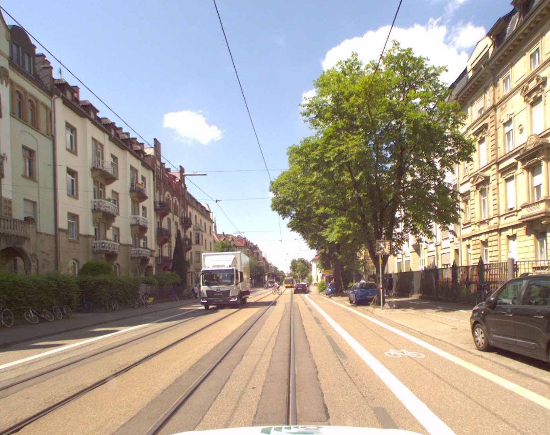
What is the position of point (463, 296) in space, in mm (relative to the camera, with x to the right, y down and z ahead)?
(9948, 4110, 19479)

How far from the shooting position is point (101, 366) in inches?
275

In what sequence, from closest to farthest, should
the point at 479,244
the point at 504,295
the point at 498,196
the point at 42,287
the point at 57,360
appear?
the point at 504,295 → the point at 57,360 → the point at 42,287 → the point at 498,196 → the point at 479,244

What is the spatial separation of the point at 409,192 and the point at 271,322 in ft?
28.8

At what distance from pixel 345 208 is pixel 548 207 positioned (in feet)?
37.1

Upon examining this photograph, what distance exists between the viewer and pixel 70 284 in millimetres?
18965

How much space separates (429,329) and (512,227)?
1812 cm

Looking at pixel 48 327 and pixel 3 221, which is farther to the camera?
pixel 3 221

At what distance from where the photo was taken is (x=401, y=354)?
24.6ft

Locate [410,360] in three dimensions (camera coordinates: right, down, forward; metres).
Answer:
(2.60, 2.69, 6.90)

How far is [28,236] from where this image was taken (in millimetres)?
22679

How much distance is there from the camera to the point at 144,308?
25220mm

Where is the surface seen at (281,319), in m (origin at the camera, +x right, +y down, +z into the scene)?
(0.27, 4.03, 14.79)

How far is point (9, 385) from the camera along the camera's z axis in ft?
18.9

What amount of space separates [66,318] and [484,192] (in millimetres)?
29327

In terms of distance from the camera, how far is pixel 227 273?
23.7 meters

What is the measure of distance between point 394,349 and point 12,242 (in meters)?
21.4

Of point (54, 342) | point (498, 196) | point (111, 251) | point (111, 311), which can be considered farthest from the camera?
point (111, 251)

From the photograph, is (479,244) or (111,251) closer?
(479,244)

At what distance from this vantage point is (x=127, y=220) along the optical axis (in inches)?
1600

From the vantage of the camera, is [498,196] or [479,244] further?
[479,244]

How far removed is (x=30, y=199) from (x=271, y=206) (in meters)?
19.9

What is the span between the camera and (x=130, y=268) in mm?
39930
